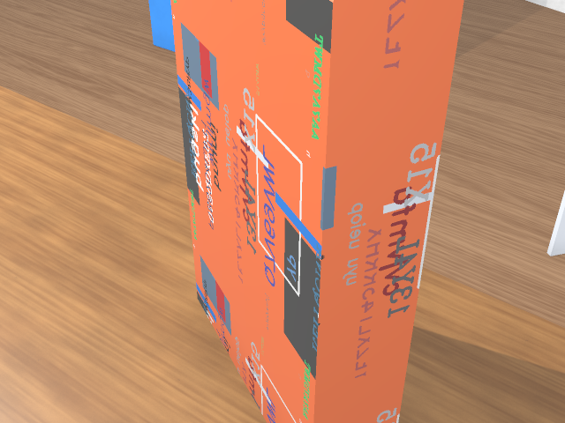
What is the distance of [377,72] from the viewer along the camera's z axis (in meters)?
0.261

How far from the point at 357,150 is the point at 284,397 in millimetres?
182

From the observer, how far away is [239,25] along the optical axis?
320 millimetres

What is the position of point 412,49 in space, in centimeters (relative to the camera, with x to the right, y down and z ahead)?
(4.8, -6.0, 26.3)

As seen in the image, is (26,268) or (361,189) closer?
(361,189)

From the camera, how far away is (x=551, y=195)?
72.94 inches

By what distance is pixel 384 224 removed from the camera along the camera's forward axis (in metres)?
0.308

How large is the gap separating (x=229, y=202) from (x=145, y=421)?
0.520ft

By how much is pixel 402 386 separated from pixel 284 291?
0.089 metres

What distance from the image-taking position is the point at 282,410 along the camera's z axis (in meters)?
0.413

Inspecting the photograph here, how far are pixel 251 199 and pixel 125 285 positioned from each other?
0.228m

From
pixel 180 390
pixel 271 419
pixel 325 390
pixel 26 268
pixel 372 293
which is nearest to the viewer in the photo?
pixel 372 293

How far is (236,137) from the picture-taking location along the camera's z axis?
36.4 cm

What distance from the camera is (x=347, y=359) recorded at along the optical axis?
0.349 metres

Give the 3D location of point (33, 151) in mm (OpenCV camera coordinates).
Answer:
(-255, -62, 724)

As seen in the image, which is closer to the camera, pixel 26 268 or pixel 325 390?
pixel 325 390

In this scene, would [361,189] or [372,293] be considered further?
[372,293]

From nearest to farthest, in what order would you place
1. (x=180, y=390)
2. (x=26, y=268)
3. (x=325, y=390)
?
(x=325, y=390) < (x=180, y=390) < (x=26, y=268)

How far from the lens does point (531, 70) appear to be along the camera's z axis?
2478 millimetres

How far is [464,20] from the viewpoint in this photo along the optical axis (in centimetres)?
286.7

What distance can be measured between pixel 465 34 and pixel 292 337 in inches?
102.17

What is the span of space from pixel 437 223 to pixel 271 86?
4.920 ft

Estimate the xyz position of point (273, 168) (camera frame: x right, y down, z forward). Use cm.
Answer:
(-0.4, -2.0, 32.7)
